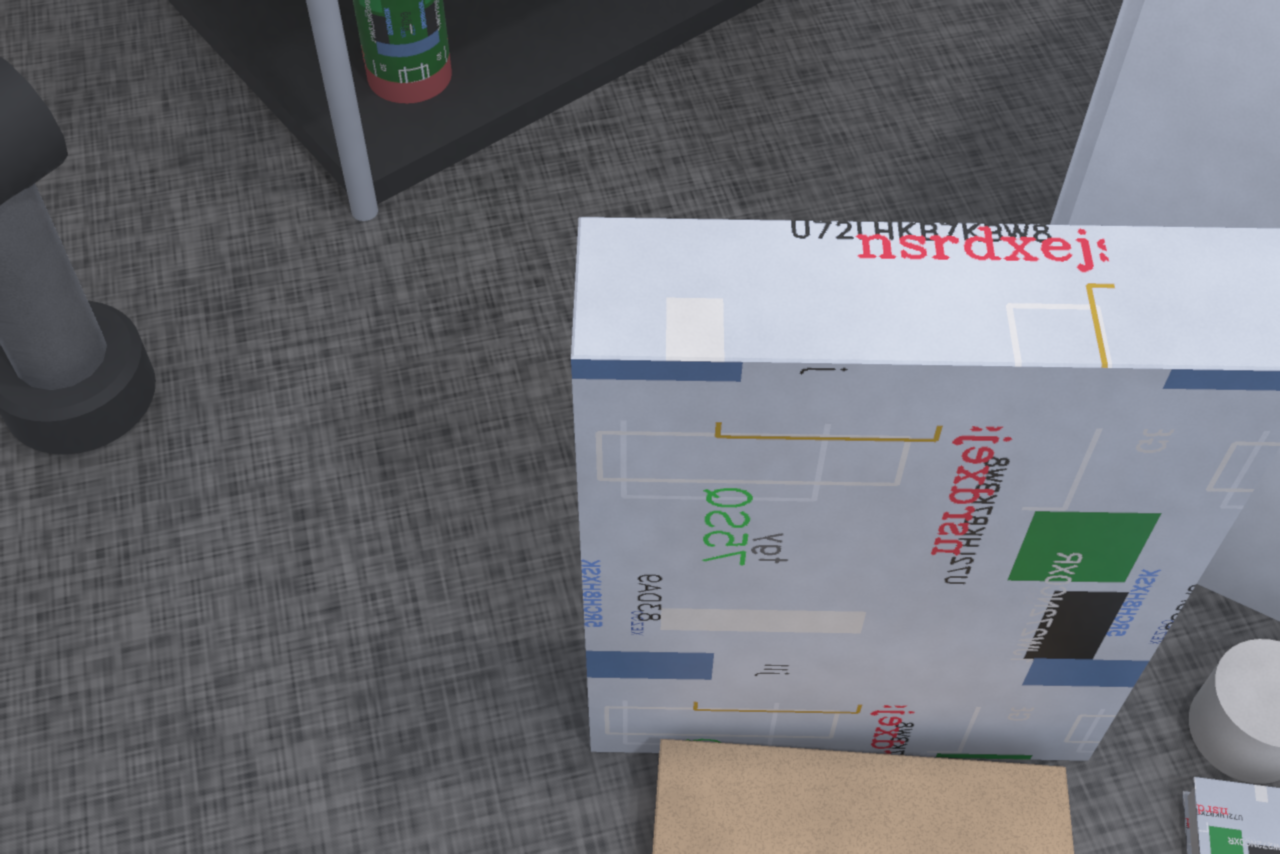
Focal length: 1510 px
Checking the box at column 905, row 472 against pixel column 95, row 264, the one with less depth is the box at column 905, row 472.
The camera is separated from pixel column 607, row 473 by 47 centimeters.
The distance separating pixel column 516, row 849 and the box at column 905, row 472 is roughly 26 centimeters.
